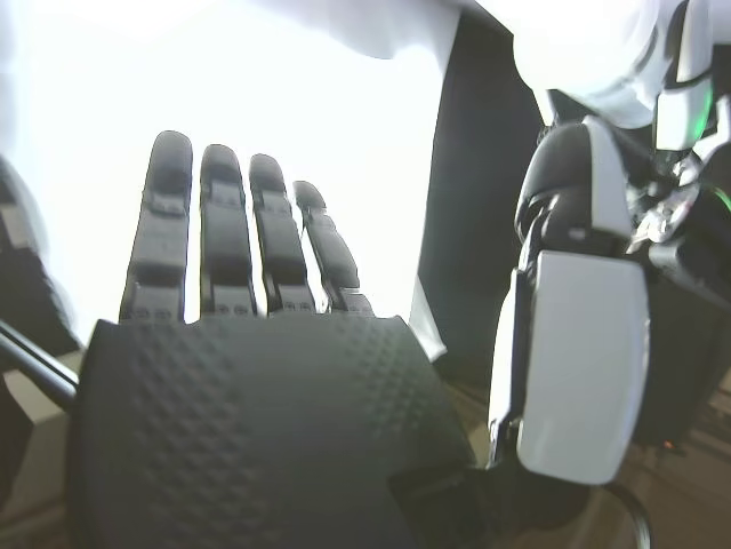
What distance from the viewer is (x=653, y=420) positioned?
89.9 centimetres

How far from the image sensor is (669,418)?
34.47 inches

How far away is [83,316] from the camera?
1.274 feet

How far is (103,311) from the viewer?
399mm

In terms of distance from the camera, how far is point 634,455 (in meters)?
2.074

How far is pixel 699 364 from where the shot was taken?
2.600 ft

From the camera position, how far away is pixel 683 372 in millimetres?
816
